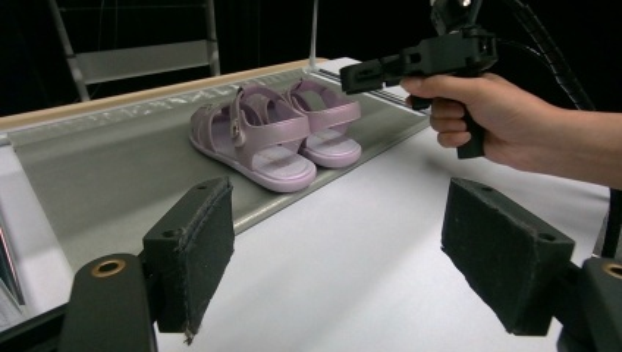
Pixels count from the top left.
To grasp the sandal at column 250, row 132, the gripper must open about 81 mm.
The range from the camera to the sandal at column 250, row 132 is 259 mm.
